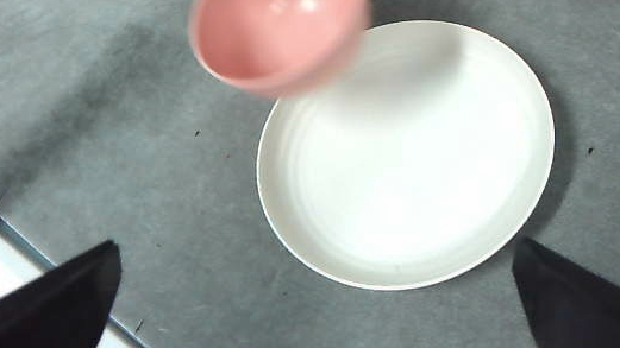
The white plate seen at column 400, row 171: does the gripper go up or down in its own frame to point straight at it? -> down
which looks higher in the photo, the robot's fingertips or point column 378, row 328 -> the robot's fingertips
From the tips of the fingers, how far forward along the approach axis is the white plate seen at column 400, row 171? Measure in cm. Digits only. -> 23.0
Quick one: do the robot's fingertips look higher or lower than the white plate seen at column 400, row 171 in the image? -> lower
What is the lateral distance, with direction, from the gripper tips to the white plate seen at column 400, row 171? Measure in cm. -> right: 5.8
